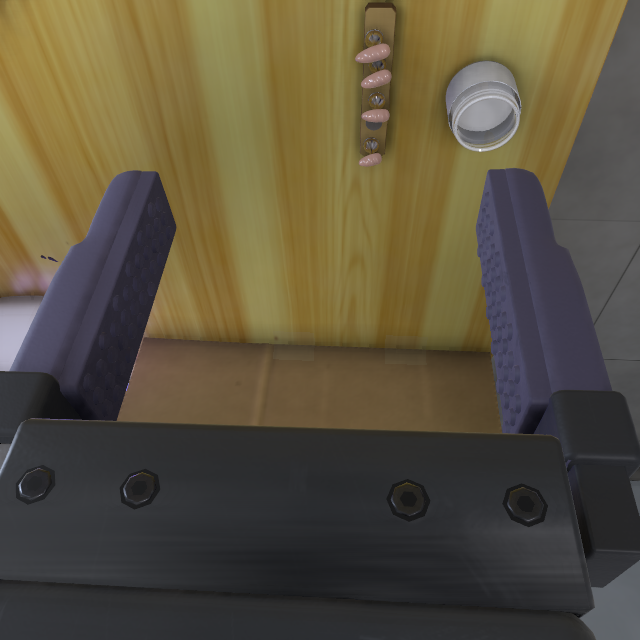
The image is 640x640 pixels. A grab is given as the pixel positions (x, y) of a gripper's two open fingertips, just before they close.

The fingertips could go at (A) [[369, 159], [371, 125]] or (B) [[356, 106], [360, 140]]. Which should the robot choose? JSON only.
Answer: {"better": "A", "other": "finger_hits_object"}

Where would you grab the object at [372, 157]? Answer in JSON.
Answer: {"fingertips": [[367, 167], [373, 115]]}

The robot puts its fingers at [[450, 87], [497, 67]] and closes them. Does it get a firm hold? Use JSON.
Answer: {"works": false, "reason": "too_narrow"}

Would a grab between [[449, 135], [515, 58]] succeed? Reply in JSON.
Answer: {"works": true}

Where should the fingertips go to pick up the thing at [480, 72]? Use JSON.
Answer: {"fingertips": [[434, 114], [533, 83]]}

